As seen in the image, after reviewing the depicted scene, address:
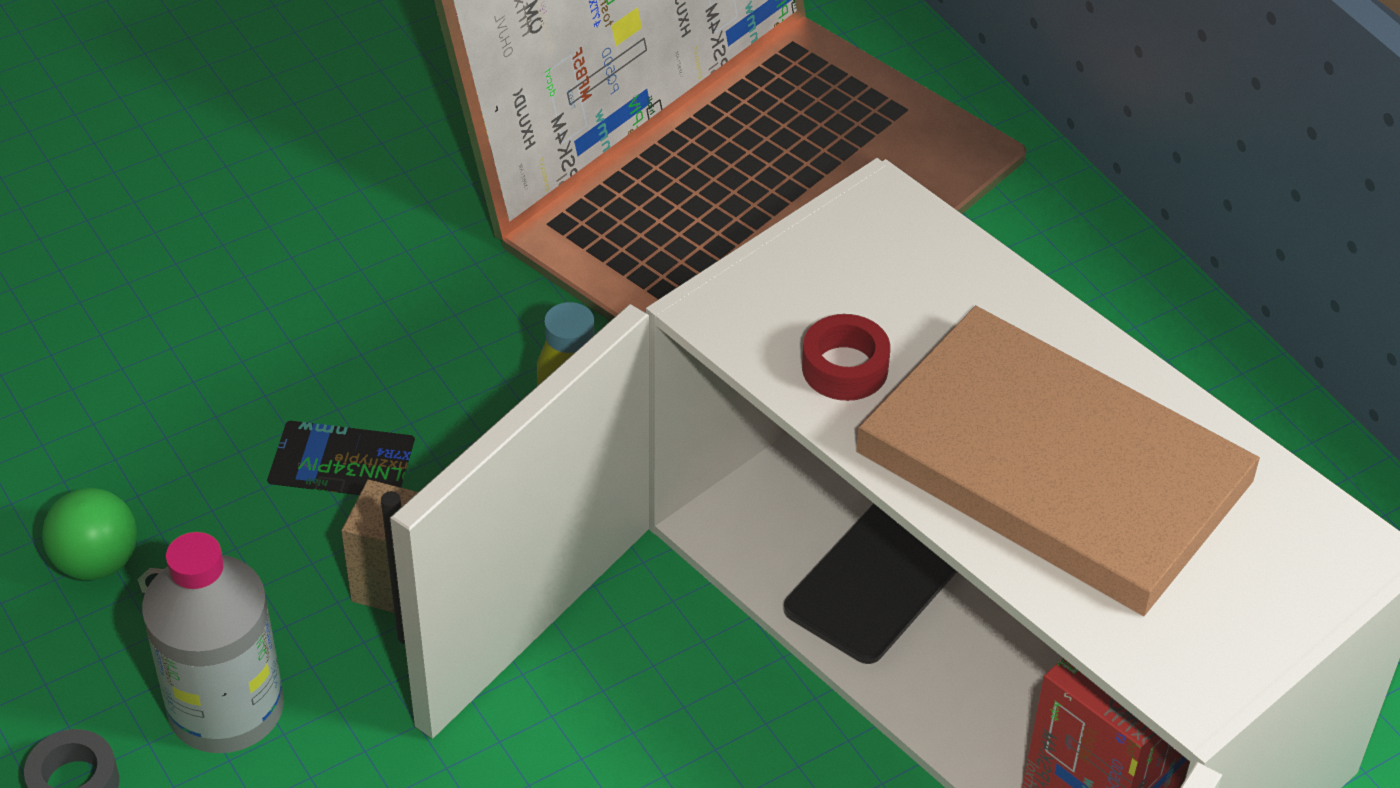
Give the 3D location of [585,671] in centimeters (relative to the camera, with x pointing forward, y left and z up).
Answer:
(157.5, 6.9, -16.8)

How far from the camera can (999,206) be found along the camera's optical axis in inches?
72.70

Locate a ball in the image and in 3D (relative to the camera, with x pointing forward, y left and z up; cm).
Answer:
(89, 534), at (157.6, 36.9, -8.5)

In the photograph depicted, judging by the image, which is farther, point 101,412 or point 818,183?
point 818,183

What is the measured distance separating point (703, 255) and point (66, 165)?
0.465m

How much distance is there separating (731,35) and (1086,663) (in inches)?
28.25

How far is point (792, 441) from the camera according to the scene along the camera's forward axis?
5.539ft

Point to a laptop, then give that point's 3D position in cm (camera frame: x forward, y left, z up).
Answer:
(683, 132), at (187.4, 1.2, 18.8)

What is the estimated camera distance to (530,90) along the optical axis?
1.770 m

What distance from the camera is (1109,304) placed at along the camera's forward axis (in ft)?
5.856

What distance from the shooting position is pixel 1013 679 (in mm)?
1566

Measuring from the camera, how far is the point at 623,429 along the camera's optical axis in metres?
1.544

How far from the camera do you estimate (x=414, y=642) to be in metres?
1.472

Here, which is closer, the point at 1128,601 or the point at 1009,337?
the point at 1128,601

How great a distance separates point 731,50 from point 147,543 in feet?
1.894

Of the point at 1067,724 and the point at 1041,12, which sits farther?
the point at 1041,12

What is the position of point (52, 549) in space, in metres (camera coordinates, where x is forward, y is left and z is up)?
(1.583, 0.393, -0.094)

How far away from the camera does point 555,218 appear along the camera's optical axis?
181.4 centimetres

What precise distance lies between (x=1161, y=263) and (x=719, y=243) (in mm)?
308
